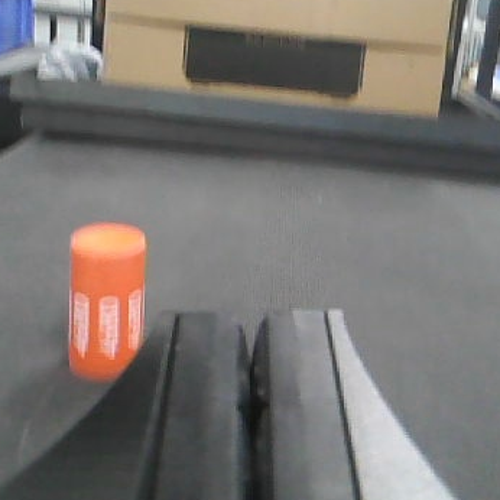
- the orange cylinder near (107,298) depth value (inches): 16.0
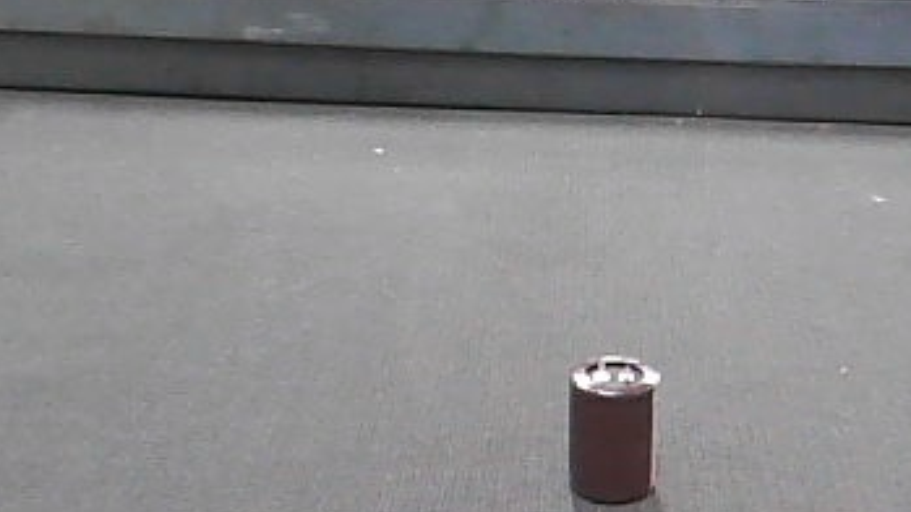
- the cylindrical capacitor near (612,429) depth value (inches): 16.8
